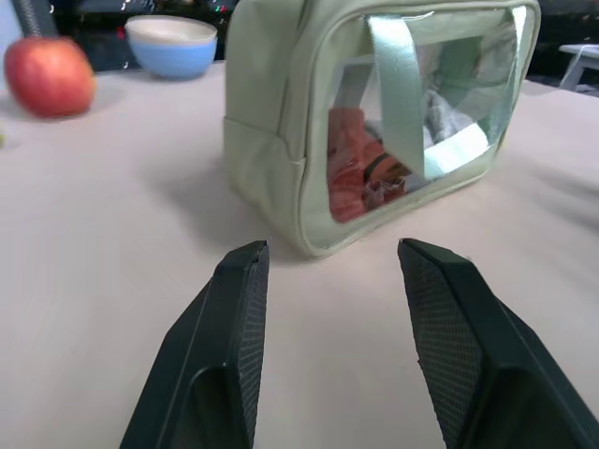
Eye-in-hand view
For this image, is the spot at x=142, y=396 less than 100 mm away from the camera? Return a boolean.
True
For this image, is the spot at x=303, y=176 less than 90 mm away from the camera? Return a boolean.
False
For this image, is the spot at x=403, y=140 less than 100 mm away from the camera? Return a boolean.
False
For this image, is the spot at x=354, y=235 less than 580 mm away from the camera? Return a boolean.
True
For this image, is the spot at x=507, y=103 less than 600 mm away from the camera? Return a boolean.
True
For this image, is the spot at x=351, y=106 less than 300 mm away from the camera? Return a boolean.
True
